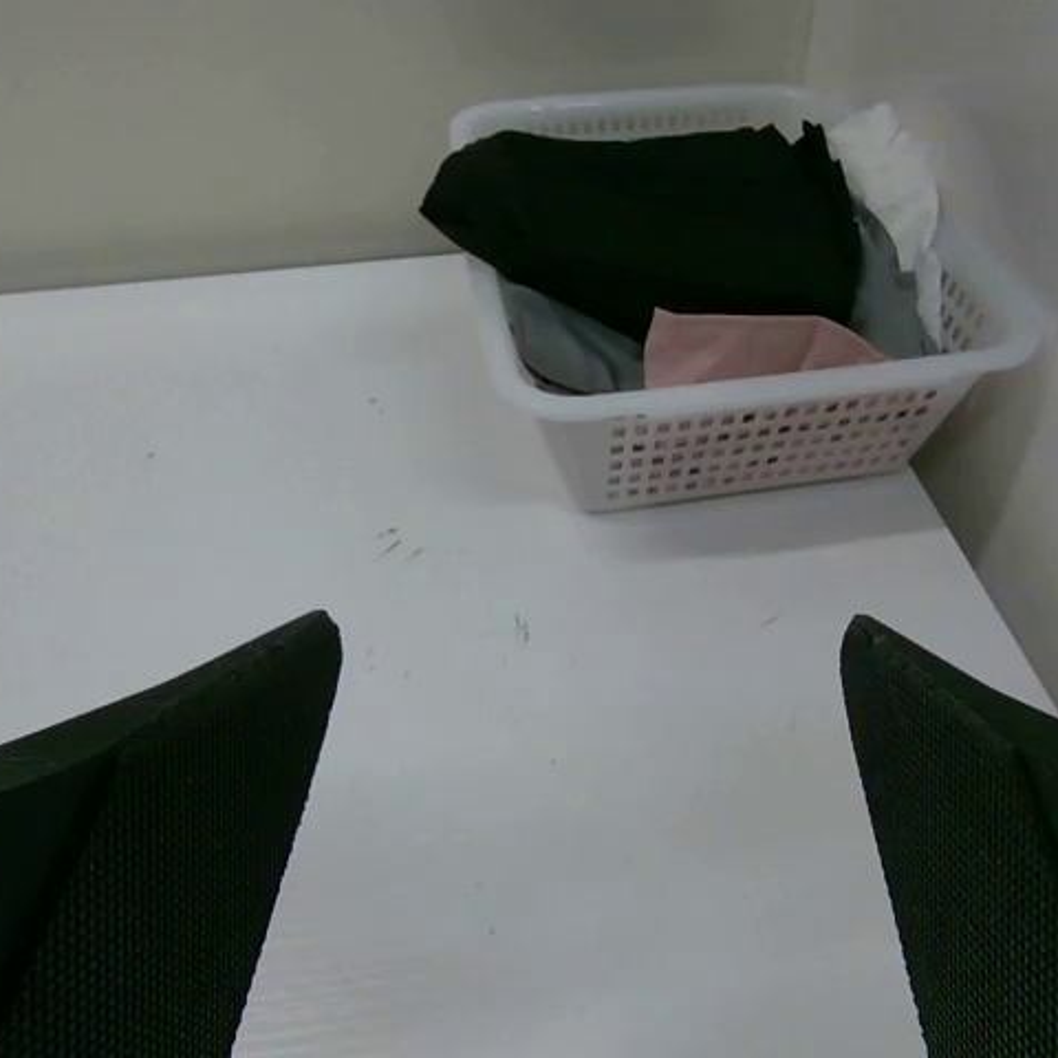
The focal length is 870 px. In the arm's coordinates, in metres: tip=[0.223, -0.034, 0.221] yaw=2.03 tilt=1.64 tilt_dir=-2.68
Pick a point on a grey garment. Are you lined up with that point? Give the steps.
Grey garment: at (889, 298)
Going straight down, the gripper lands at: (615, 998)
Gap right in the image ≈ 0.138 m
Gap up in the image ≈ 0.301 m
Image right, in the arm's axes = (cos(yaw), sin(yaw)) = (cos(2.03), sin(2.03)) = (-0.443, 0.896)
Image up, in the arm's axes = (-sin(yaw), cos(yaw)) = (-0.896, -0.443)
Move = gap right × image right + gap up × image up = 0.138 × (-0.443, 0.896) + 0.301 × (-0.896, -0.443) = (-0.331, -0.010) m
New position = tip + move = (0.223, -0.034) + (-0.331, -0.010) = (-0.108, -0.044) m
Distance to move = √((-0.331)² + (-0.010)²) = 0.331 m
Lined up (within 0.02 m)? 0.331 ≥ 0.02, so no
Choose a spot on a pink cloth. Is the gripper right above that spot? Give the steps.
Pink cloth: at (693, 351)
Going straight down, the gripper lands at: (615, 998)
Gap right in the image ≈ 0.034 m
Gap up in the image ≈ 0.236 m
Image right, in the arm's axes = (cos(yaw), sin(yaw)) = (cos(2.03), sin(2.03)) = (-0.443, 0.896)
Image up, in the arm's axes = (-sin(yaw), cos(yaw)) = (-0.896, -0.443)
Move = gap right × image right + gap up × image up = 0.034 × (-0.443, 0.896) + 0.236 × (-0.896, -0.443) = (-0.227, -0.074) m
New position = tip + move = (0.223, -0.034) + (-0.227, -0.074) = (-0.004, -0.108) m
Distance to move = √((-0.227)² + (-0.074)²) = 0.239 m
Lined up (within 0.02 m)? 0.239 ≥ 0.02, so no
